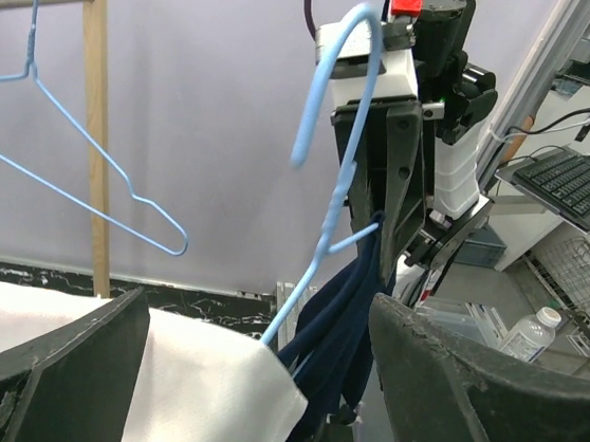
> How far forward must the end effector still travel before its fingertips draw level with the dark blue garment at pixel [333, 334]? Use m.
0.053 m
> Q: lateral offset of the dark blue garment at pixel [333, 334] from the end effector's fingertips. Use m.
right: 0.050 m
